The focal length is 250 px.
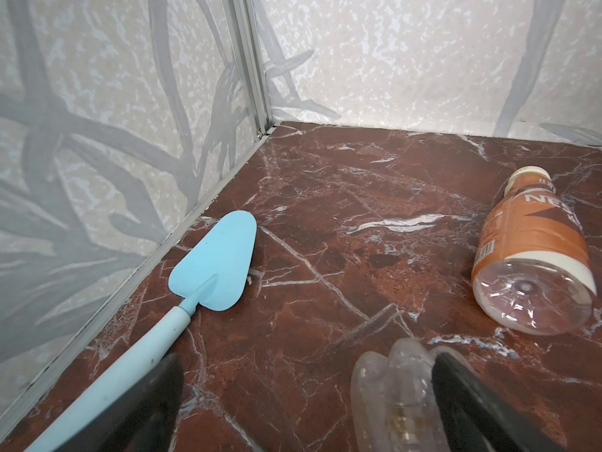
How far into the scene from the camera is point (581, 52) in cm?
28.5

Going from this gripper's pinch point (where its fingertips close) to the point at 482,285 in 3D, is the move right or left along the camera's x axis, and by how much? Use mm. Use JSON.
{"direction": "right", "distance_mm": 118}

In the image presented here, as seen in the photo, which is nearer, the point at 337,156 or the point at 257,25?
the point at 337,156

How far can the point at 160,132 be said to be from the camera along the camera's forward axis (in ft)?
1.037

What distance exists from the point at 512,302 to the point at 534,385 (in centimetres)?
4.6

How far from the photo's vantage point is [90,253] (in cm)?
26.9

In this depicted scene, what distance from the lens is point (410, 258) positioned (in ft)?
0.733

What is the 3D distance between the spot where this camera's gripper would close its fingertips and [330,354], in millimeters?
92

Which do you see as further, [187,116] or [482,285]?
[187,116]

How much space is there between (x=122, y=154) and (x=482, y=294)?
0.356 m

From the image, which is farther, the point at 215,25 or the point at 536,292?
the point at 215,25

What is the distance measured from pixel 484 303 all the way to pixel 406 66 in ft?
1.068

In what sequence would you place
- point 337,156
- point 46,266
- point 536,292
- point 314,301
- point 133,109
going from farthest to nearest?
point 337,156 → point 133,109 → point 46,266 → point 314,301 → point 536,292

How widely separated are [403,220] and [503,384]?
14.2 cm

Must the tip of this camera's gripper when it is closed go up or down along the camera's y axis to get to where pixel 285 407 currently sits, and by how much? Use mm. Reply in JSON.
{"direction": "down", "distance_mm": 56}

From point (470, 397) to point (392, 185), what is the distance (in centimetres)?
24.7

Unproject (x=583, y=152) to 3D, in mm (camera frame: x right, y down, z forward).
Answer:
(341, -83, 295)

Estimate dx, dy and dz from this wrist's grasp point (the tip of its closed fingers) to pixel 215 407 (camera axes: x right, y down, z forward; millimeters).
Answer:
(-57, 59, 71)

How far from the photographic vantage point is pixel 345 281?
21.6 centimetres

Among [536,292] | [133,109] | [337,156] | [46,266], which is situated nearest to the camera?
[536,292]

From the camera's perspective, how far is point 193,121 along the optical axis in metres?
0.359

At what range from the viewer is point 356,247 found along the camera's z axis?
238mm

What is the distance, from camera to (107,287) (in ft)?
0.948

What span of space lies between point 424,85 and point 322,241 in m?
0.285

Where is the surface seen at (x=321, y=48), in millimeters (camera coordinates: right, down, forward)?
(31, -252, 383)

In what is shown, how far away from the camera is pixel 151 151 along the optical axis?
12.22 inches

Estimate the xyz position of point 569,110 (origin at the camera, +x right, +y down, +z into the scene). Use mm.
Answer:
(353, -141, 321)
